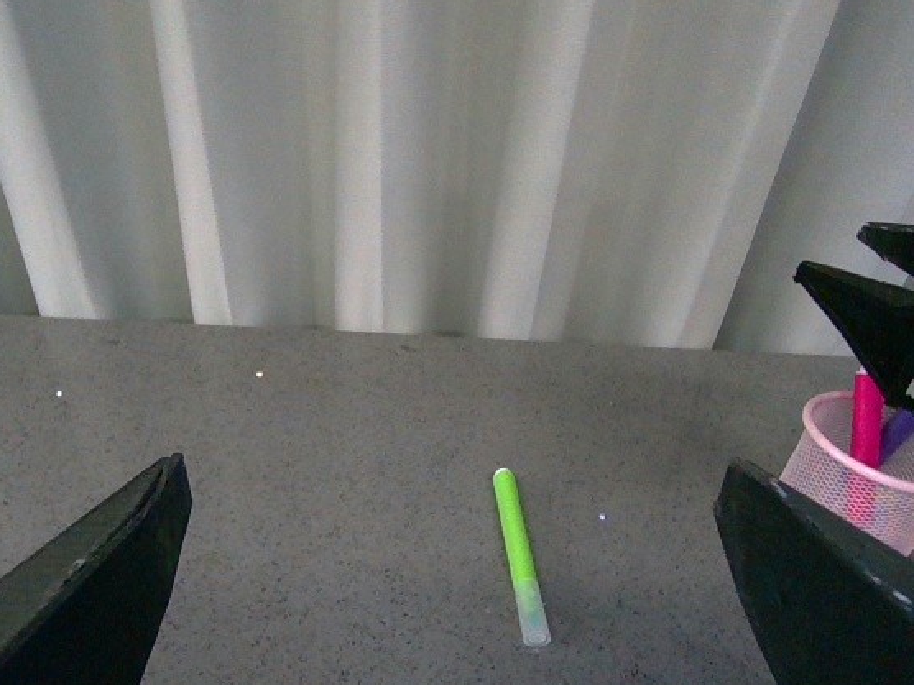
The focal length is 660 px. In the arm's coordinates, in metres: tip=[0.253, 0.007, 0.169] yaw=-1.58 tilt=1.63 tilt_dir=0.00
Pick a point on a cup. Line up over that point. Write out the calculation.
Cup: pixel (834, 465)
Spot straight below the gripper: below the picture
Offset right in the picture ≈ 0.251 m
Offset up in the picture ≈ 0.220 m
Picture right, in the arm's axes = (cos(yaw), sin(yaw)) = (cos(-1.58), sin(-1.58)) = (-0.009, -1.000)
Picture up, in the arm's axes = (-sin(yaw), cos(yaw)) = (1.000, -0.009)
Move = offset right × picture right + offset up × picture up = 0.251 × (-0.009, -1.000) + 0.220 × (1.000, -0.009) = (0.218, -0.253) m
New position = tip + move = (0.253, 0.007) + (0.218, -0.253) = (0.471, -0.246) m
Length of the move = √(0.218² + (-0.253)²) = 0.334 m
Lined up before moving (within 0.02 m)? 0.334 ≥ 0.02, so no
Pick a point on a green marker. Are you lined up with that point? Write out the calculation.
Green marker: pixel (520, 549)
Spot straight below the gripper: below the picture
Offset right in the picture ≈ 0.081 m
Offset up in the picture ≈ 0.230 m
Picture right, in the arm's axes = (cos(yaw), sin(yaw)) = (cos(-1.58), sin(-1.58)) = (-0.009, -1.000)
Picture up, in the arm's axes = (-sin(yaw), cos(yaw)) = (1.000, -0.009)
Move = offset right × picture right + offset up × picture up = 0.081 × (-0.009, -1.000) + 0.230 × (1.000, -0.009) = (0.229, -0.083) m
New position = tip + move = (0.253, 0.007) + (0.229, -0.083) = (0.482, -0.076) m
Length of the move = √(0.229² + (-0.083)²) = 0.244 m
Lined up (within 0.02 m)? 0.244 ≥ 0.02, so no
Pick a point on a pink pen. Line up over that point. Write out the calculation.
Pink pen: pixel (865, 421)
Spot straight below the gripper: below the picture
Offset right in the picture ≈ 0.267 m
Offset up in the picture ≈ 0.231 m
Picture right, in the arm's axes = (cos(yaw), sin(yaw)) = (cos(-1.58), sin(-1.58)) = (-0.009, -1.000)
Picture up, in the arm's axes = (-sin(yaw), cos(yaw)) = (1.000, -0.009)
Move = offset right × picture right + offset up × picture up = 0.267 × (-0.009, -1.000) + 0.231 × (1.000, -0.009) = (0.229, -0.269) m
New position = tip + move = (0.253, 0.007) + (0.229, -0.269) = (0.482, -0.262) m
Length of the move = √(0.229² + (-0.269)²) = 0.353 m
Lined up before moving (within 0.02 m)? 0.353 ≥ 0.02, so no
